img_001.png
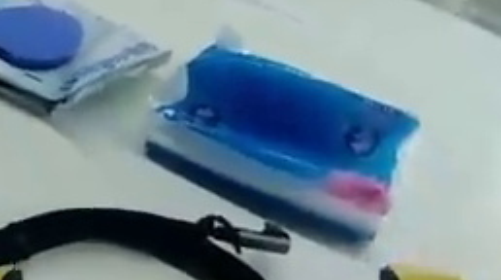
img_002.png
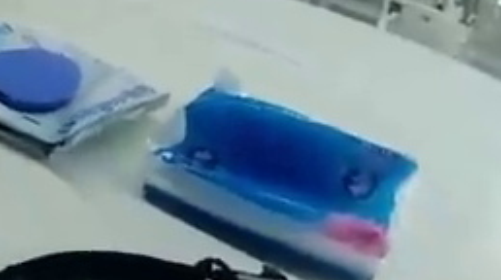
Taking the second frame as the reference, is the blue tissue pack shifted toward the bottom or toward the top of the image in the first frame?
Toward the top.
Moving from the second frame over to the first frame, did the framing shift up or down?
Down.
